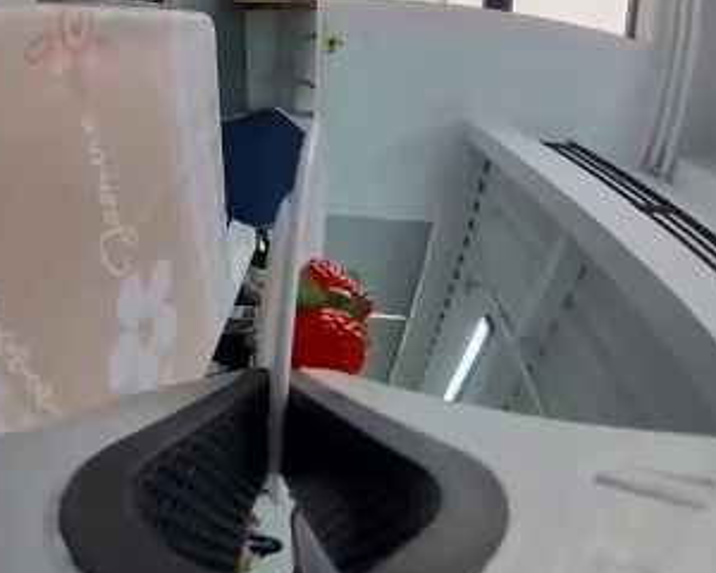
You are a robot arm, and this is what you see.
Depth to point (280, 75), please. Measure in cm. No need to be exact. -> around 302 cm
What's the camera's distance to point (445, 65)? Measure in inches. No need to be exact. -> around 127 in
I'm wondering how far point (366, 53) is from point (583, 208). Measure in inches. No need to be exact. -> around 96 in
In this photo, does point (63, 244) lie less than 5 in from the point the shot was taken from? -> nope
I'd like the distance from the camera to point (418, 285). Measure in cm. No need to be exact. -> around 503 cm
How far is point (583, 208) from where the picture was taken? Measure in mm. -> around 2015 mm
